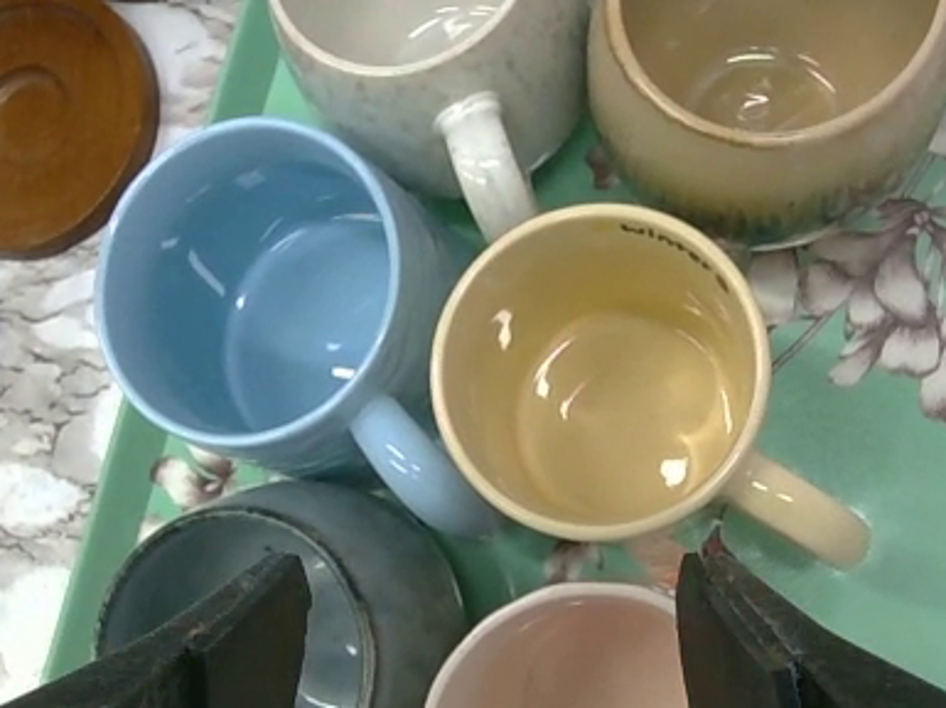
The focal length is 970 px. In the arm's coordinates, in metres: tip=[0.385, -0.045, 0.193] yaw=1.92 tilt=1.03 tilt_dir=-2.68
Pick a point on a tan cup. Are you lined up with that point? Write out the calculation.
Tan cup: at (789, 3)
Where the gripper would land if it went straight down: (567, 576)
Gap right in the picture ≈ 0.064 m
Gap up in the picture ≈ 0.175 m
Picture right, in the arm's axes = (cos(yaw), sin(yaw)) = (cos(1.92), sin(1.92)) = (-0.342, 0.940)
Picture up, in the arm's axes = (-sin(yaw), cos(yaw)) = (-0.940, -0.342)
Move = gap right · picture right + gap up · picture up = 0.064 · (-0.342, 0.940) + 0.175 · (-0.940, -0.342) = (-0.186, 0.000) m
Goal = tip + move = (0.385, -0.045) + (-0.186, 0.000) = (0.199, -0.045) m
Distance to move = √((-0.186)² + 0.000²) = 0.186 m
Lined up (within 0.02 m)? 0.186 ≥ 0.02, so no
